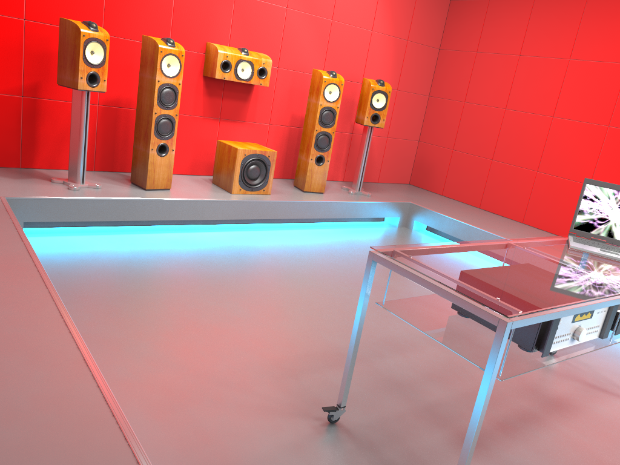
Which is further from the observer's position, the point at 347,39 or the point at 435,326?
the point at 347,39

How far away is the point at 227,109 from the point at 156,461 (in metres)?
3.44

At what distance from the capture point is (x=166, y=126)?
148 inches

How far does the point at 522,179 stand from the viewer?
506 cm

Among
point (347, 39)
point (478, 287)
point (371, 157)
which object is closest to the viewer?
point (478, 287)

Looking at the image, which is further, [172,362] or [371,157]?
[371,157]

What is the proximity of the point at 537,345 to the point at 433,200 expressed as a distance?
3.84 metres

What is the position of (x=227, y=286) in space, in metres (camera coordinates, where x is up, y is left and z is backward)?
(-0.31, 0.47, -3.05)

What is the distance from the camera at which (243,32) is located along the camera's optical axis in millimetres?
4456

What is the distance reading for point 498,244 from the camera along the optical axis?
2165 millimetres

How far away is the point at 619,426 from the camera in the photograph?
2312mm

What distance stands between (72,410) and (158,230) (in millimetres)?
2459

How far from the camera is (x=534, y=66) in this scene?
16.2 ft

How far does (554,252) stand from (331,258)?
1.87 m

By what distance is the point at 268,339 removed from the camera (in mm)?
2521

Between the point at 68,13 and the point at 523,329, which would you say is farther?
the point at 68,13

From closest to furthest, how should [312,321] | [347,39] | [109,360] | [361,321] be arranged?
[361,321] → [109,360] → [312,321] → [347,39]

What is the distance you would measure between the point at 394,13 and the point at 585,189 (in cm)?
345

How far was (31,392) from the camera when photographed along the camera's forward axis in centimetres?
147

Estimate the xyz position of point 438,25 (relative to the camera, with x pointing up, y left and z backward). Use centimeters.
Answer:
(220, -136, -569)

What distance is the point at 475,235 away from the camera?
455 cm

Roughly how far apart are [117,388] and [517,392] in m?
1.73

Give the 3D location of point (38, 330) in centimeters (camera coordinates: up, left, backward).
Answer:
(-33, 90, -178)
